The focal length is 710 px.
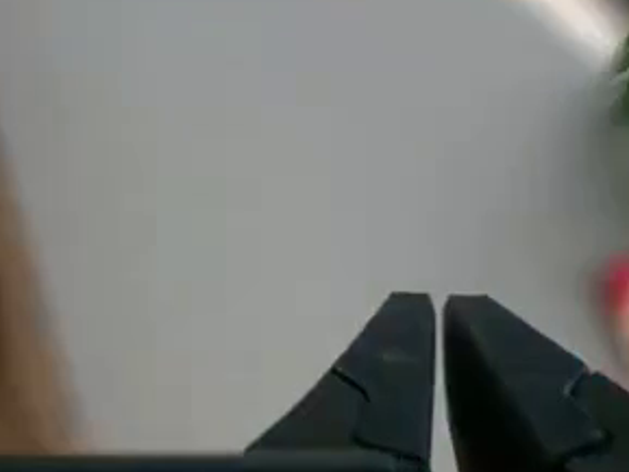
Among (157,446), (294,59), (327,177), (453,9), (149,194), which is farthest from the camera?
(453,9)

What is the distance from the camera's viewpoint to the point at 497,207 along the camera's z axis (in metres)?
0.284

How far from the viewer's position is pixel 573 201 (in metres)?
0.300

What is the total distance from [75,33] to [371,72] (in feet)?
0.403

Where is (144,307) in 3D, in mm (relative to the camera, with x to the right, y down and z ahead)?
(-49, 21, 213)

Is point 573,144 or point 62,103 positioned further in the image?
point 573,144

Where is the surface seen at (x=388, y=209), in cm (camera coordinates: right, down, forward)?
(2.8, -1.0, 26.5)

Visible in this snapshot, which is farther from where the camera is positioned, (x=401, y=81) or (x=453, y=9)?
(x=453, y=9)

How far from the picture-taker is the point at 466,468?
0.091 m

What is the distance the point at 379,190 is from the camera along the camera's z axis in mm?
269

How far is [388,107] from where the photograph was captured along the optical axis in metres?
0.299

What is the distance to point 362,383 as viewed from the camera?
72mm

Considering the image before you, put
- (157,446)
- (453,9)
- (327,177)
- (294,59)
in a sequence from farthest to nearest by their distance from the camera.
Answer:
(453,9)
(294,59)
(327,177)
(157,446)

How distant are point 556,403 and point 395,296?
0.037 m

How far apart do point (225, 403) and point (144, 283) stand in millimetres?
44

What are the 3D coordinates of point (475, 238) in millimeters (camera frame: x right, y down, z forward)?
(63, 1, 269)

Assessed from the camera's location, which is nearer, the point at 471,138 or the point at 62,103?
the point at 62,103

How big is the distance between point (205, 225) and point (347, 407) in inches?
6.87

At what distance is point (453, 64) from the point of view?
0.332 metres

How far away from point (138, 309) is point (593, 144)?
23.0 cm

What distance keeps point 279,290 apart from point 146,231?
0.151ft

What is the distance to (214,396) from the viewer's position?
0.667 ft

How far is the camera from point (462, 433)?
0.298ft
